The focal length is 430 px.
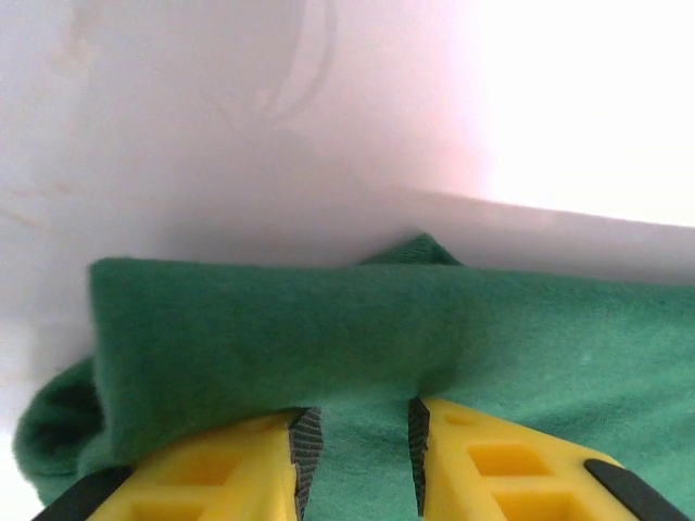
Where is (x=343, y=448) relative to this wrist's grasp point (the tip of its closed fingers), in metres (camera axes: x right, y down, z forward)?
(-0.003, 0.012, 0.012)

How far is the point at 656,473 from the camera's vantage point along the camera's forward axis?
147mm

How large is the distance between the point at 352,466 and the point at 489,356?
46mm

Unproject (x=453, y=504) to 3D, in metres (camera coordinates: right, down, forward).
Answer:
(0.015, 0.035, 0.061)

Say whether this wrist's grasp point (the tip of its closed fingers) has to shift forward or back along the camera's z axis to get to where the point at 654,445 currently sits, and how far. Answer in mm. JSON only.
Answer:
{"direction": "forward", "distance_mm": 45}

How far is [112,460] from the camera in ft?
0.209

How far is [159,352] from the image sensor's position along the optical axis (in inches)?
2.83

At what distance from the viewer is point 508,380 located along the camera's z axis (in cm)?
10.2

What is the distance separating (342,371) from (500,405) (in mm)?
48

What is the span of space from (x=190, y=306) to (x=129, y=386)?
16 mm

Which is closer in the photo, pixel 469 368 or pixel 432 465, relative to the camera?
pixel 432 465

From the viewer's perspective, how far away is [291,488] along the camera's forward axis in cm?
7.3

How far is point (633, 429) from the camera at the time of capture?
0.434 ft

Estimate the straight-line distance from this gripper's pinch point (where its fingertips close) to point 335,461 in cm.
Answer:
2.1

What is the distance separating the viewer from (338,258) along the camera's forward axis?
99 millimetres

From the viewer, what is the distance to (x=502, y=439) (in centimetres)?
7.1

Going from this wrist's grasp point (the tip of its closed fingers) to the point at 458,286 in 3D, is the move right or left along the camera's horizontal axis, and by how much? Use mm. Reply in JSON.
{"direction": "right", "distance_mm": 23}

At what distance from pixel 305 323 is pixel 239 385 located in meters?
0.016

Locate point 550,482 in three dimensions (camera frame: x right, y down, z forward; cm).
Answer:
(2.8, 3.1, 5.8)

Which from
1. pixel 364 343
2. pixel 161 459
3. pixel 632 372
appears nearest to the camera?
pixel 161 459

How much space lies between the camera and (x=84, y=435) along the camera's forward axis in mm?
86

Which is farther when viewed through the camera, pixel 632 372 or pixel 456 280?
pixel 632 372

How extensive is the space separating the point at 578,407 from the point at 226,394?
3.99 inches

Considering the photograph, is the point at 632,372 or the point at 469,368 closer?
the point at 469,368

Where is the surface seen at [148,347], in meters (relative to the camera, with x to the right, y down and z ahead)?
(-0.034, 0.015, 0.071)

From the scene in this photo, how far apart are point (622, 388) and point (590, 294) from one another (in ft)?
0.128

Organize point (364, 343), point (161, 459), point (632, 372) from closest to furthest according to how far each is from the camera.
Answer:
point (161, 459)
point (364, 343)
point (632, 372)
